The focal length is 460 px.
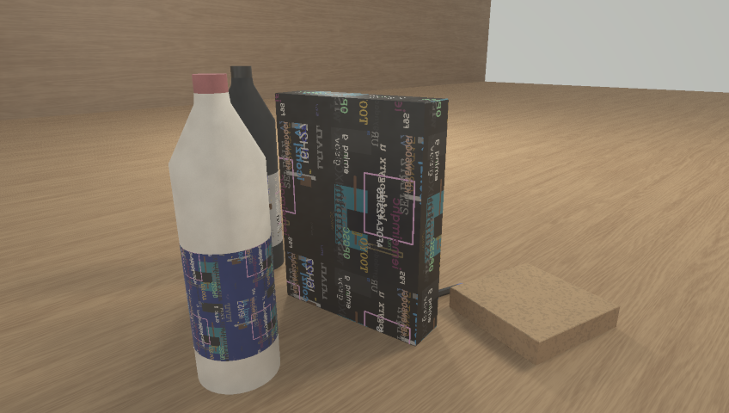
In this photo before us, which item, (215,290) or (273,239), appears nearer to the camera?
(215,290)

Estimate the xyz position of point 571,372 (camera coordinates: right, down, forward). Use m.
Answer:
(0.223, 0.180, 0.499)

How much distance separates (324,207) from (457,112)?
2.251 metres

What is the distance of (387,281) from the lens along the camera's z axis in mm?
544

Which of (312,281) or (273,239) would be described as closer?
(312,281)

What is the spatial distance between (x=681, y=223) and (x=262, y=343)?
88.3cm

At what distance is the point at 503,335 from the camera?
547mm

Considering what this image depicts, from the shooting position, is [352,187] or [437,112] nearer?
[437,112]

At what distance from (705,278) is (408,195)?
20.98 inches

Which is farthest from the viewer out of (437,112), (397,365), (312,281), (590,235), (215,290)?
(590,235)

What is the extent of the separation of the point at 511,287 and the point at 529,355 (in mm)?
117

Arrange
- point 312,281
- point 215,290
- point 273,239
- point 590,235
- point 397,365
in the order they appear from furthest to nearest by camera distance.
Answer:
point 590,235 → point 273,239 → point 312,281 → point 397,365 → point 215,290

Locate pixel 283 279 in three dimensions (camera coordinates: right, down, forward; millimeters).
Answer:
(-125, 111, 708)

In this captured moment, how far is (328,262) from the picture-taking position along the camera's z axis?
594mm

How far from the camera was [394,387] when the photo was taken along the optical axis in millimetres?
478

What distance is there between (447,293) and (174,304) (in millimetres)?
382

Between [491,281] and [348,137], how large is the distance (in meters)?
0.286

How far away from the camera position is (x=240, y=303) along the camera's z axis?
0.441m

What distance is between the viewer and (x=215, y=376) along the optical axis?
46.5cm

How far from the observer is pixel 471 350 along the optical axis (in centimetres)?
53.7

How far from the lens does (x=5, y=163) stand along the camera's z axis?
145.7cm

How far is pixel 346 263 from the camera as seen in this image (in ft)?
1.888

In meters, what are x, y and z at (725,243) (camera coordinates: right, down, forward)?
(0.651, 0.067, 0.833)
